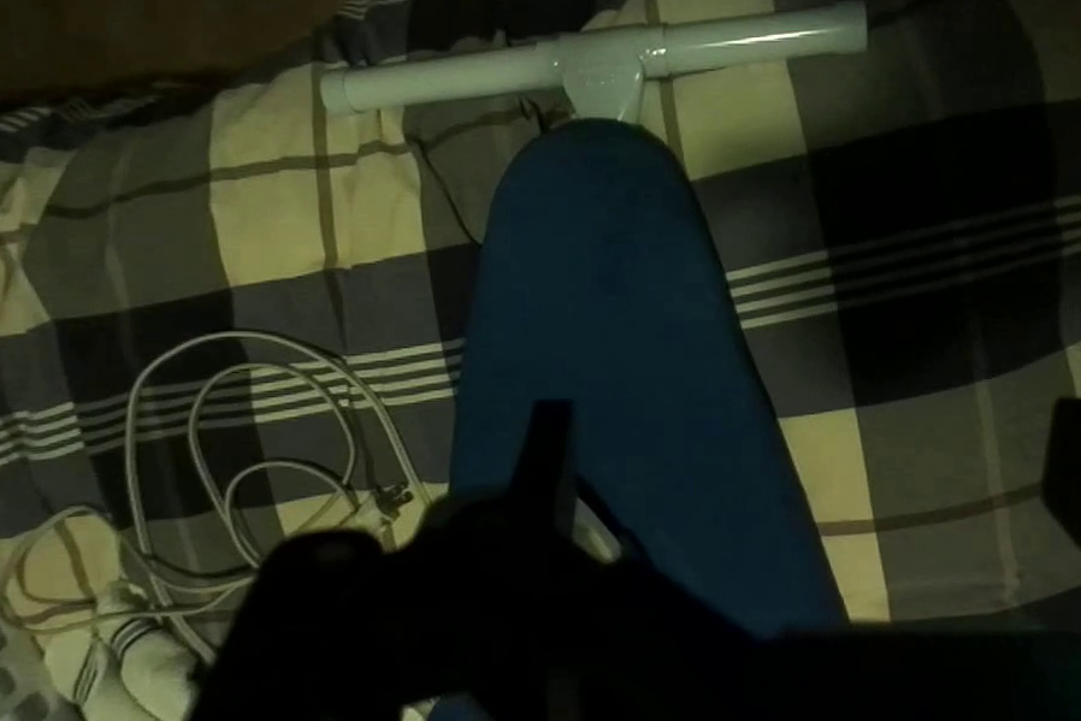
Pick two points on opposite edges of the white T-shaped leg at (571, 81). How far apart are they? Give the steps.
Actual size ≈ 34.5 cm
Edge pixels: (327, 110), (864, 47)
Size in the image = √((864 − 327)² + (110 − 47)²) = 541 px
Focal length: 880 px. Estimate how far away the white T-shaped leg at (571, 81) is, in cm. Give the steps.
Distance = focal length × actual size ÷ size in the image = 880 × 34.5 ÷ 541 = 56.1 cm
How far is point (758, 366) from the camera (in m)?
0.54
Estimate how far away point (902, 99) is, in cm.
51.8
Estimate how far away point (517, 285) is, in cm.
54.2
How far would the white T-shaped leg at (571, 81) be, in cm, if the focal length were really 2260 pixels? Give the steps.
Distance = focal length × actual size ÷ size in the image = 2260 × 34.5 ÷ 541 = 144.1 cm
